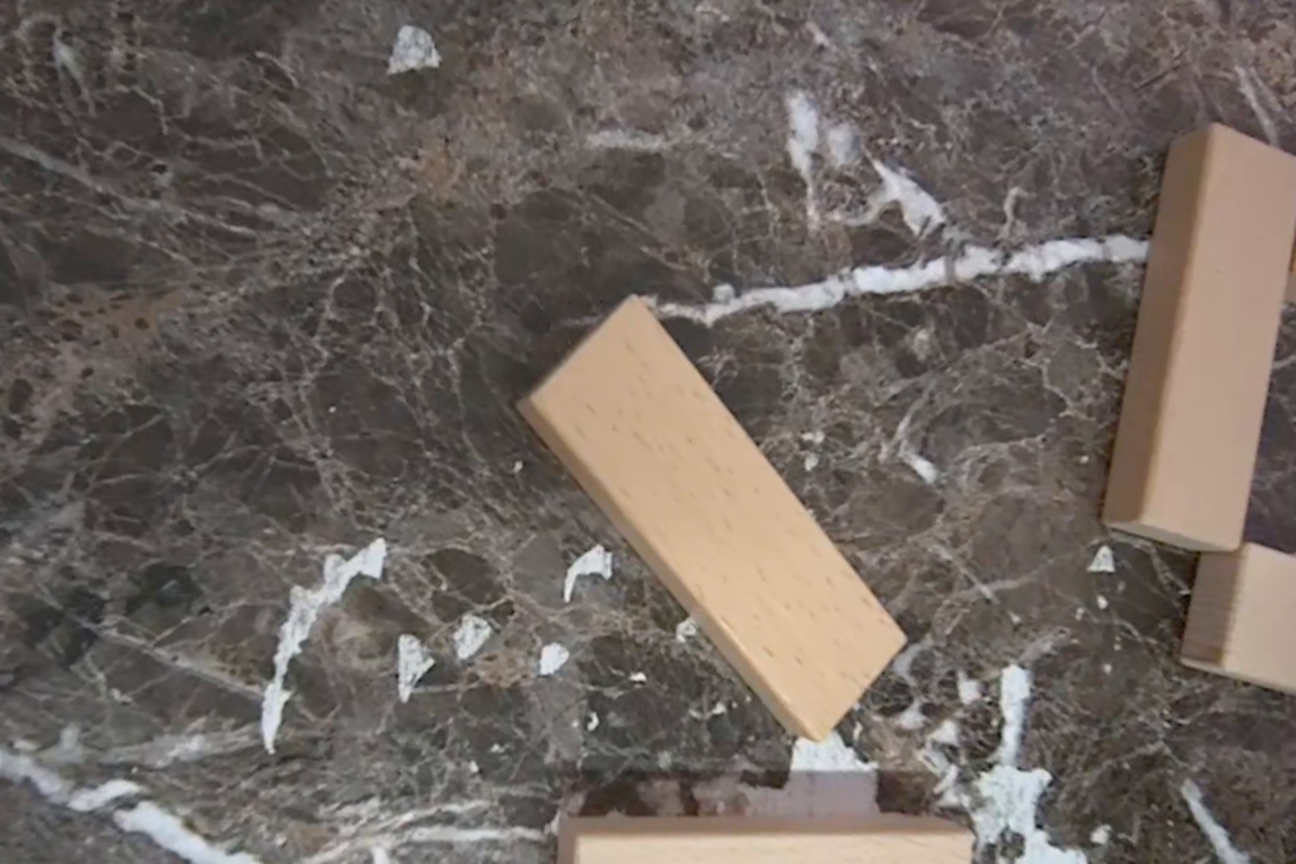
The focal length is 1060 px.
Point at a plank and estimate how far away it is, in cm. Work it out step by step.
Position in the image: (630, 415)
Edges: (575, 348), (858, 695)
Apparent size = √((858 - 575)² + (695 - 348)²) = 448 px
Real size ≈ 8.9 cm
Distance = focal length · real size / apparent size = 1060 · 8.9 / 448 = 21.1 cm
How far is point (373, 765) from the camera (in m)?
0.207
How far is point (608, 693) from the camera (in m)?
0.221
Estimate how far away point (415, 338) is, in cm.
20.8
